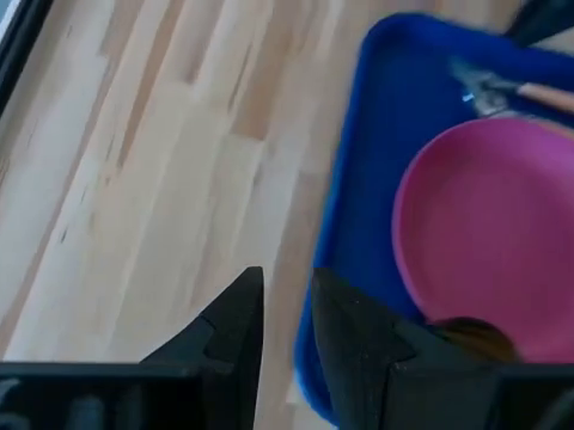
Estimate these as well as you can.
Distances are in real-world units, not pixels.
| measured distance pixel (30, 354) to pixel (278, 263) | 25.3cm |
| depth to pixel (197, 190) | 40.2cm |
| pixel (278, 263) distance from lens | 39.8cm |
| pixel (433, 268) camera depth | 40.1cm |
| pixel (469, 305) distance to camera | 40.4cm |
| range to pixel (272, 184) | 41.5cm |
